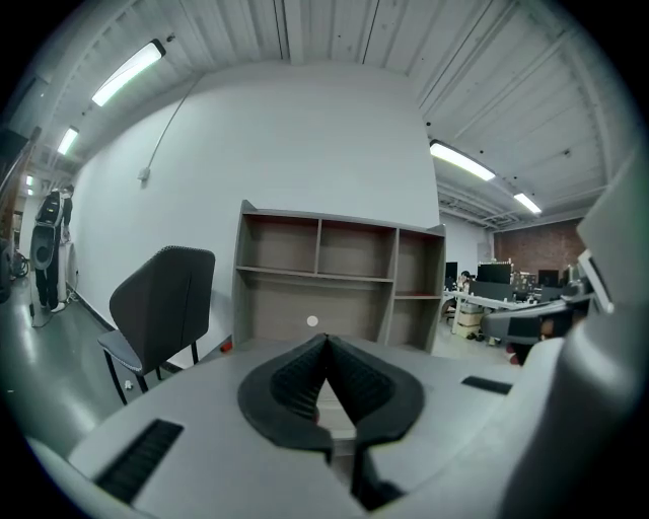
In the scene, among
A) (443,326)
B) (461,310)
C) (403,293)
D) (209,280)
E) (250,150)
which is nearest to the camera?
(209,280)

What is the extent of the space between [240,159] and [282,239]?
0.527m

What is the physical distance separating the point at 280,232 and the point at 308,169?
35.0 centimetres

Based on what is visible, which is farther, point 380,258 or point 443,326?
point 443,326

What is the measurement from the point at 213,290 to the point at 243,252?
0.935ft

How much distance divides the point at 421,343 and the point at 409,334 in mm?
78

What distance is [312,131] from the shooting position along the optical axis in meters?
0.710

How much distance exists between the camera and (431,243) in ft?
2.183

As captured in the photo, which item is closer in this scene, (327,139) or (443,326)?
(327,139)

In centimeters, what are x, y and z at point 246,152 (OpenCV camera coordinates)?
(-42.4, -59.0, 69.0)

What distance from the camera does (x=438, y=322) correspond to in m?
0.584

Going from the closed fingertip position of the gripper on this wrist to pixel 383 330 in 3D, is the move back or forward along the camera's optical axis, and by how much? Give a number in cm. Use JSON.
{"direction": "forward", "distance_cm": 48.0}

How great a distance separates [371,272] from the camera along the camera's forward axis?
69.1 centimetres

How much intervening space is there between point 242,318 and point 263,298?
128mm

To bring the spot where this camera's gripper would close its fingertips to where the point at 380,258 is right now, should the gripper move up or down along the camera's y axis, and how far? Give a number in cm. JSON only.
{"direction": "up", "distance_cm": 5.6}

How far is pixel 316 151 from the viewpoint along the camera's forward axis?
70.6cm

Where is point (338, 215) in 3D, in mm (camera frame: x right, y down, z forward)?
(63, -200, 674)

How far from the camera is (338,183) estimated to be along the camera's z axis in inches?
27.72

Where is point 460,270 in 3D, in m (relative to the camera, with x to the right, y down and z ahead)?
(3.837, 0.301, 3.461)

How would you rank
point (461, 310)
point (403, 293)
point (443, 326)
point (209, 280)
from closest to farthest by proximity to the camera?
point (209, 280) → point (403, 293) → point (461, 310) → point (443, 326)

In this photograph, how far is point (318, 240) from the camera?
0.550 metres

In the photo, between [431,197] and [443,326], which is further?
[443,326]

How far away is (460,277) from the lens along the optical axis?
2415 mm

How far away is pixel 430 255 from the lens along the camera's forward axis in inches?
26.39

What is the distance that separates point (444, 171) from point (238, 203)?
3.338 m

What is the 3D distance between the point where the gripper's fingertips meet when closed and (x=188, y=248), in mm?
533

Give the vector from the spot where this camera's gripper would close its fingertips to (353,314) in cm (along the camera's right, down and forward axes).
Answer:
(12.7, 20.3, 56.8)
